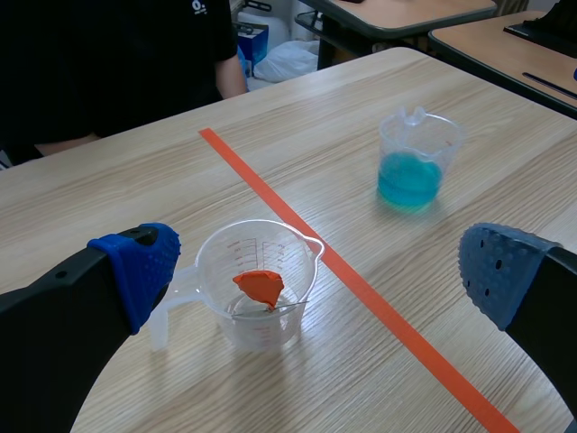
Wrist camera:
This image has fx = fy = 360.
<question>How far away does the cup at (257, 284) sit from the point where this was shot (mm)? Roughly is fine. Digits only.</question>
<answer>248</answer>
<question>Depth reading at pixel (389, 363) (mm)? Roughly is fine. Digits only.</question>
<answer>308</answer>
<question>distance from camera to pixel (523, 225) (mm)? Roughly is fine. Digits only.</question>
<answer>427</answer>
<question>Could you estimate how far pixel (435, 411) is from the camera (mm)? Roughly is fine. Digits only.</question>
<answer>283</answer>
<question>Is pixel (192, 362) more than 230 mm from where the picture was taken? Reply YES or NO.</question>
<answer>YES</answer>
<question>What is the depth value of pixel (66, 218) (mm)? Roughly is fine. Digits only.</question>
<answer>411</answer>
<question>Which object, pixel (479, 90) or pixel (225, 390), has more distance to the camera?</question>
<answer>pixel (479, 90)</answer>
